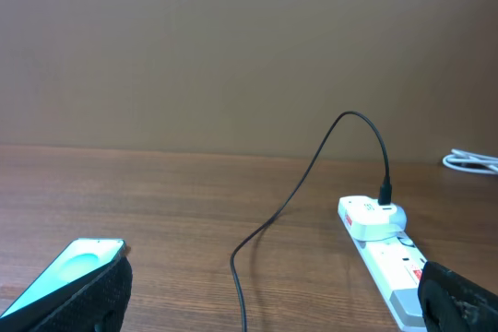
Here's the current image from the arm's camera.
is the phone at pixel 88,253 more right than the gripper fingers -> no
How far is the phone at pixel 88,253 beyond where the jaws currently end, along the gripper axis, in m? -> 0.204 metres
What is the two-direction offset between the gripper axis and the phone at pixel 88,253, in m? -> left by 0.223 metres, then down by 0.170 metres
